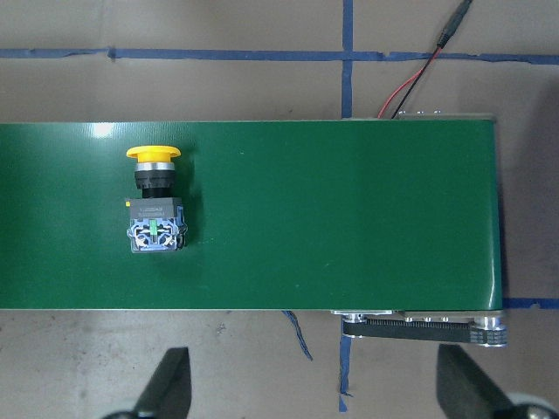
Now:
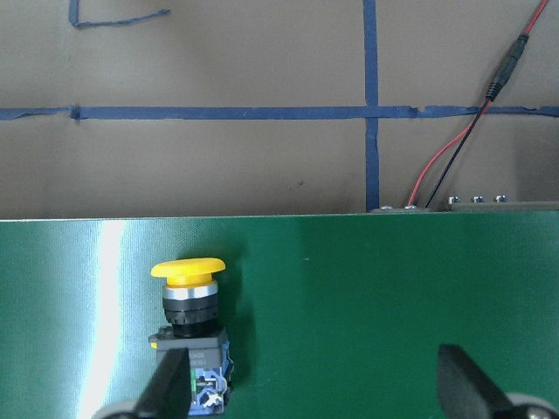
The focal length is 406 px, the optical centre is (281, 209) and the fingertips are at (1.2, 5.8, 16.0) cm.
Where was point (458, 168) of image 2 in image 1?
[413, 99]
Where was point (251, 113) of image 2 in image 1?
[252, 55]
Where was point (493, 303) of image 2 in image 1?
[424, 187]
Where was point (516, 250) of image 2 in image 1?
[448, 149]
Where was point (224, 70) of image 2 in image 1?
[231, 21]
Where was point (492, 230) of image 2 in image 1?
[429, 133]
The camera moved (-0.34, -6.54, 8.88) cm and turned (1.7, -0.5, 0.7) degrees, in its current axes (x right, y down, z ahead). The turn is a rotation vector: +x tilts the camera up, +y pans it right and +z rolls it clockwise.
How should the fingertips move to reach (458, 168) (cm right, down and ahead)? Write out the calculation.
In image 1: (413, 99)
Lens distortion: small
Without the rotation = (413, 99) rotated by (-1.7, 0.5, -0.7) degrees = (415, 110)
Disparity in y = 110 - 168 = -58 px
Pixels from centre = 110 - 209 = -99 px
Depth = (focal length × move down - pixels from centre × move ahead) / disparity = (406 × (-6.54) - (-99) × 8.88) / (-58) = (-2655.24 - (-879.12)) / (-58) = -1776.12 / (-58) = 30.6 cm
Right of the camera = (x - centre x) × depth / focal length = (458 - 281) × 30.6 / 406 = 13.3 cm
Down from the camera = (y - centre y) × depth / focal length = (168 - 209) × 30.6 / 406 = -3.1 cm
From the fingertips = (right, down, depth) - fingertips = (13.3, -3.1, 30.6) - (1.2, 5.8, 16.0) = (12.1, -8.9, 14.6) cm
Between the fingers? no
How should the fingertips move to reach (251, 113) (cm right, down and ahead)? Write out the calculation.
In image 1: (252, 55)
Lens distortion: small
Without the rotation = (252, 55) rotated by (-1.7, 0.5, -0.7) degrees = (254, 69)
Disparity in y = 69 - 113 = -44 px
Pixels from centre = 69 - 209 = -140 px
Depth = (focal length × move down - pixels from centre × move ahead) / disparity = (406 × (-6.54) - (-140) × 8.88) / (-44) = (-2655.24 - (-1243.2)) / (-44) = -1412.04 / (-44) = 32.1 cm
Right of the camera = (x - centre x) × depth / focal length = (251 - 281) × 32.1 / 406 = -2.4 cm
Down from the camera = (y - centre y) × depth / focal length = (113 - 209) × 32.1 / 406 = -7.6 cm
From the fingertips = (right, down, depth) - fingertips = (-2.4, -7.6, 32.1) - (1.2, 5.8, 16.0) = (-3.6, -13.4, 16.1) cm
Between the fingers? no
